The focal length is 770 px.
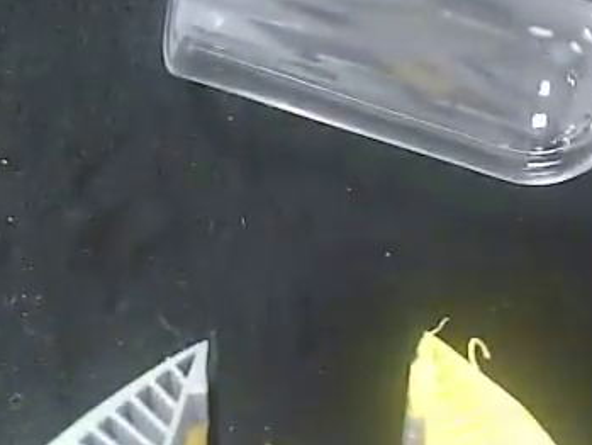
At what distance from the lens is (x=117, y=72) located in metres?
0.180

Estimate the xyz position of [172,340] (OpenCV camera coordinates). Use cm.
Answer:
(-2.8, 2.7, 17.3)

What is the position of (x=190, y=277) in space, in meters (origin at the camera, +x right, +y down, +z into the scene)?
(-0.024, 0.013, 0.176)

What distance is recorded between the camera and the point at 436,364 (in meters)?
0.126

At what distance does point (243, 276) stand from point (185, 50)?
52 mm

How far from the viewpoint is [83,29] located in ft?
0.594

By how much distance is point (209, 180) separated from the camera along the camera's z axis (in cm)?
18.0

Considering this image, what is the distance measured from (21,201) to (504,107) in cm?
10.7

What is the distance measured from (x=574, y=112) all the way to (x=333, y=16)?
54 mm

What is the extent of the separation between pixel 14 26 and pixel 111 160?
0.038 meters

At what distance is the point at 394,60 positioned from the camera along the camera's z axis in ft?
0.523

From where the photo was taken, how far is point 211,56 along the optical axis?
0.523ft

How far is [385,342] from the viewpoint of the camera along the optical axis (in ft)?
0.586

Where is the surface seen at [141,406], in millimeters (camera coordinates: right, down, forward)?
(-23, 27, 112)

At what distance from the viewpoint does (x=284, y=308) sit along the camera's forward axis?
177 millimetres

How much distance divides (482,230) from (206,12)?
0.082 meters

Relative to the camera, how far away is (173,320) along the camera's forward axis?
174 mm
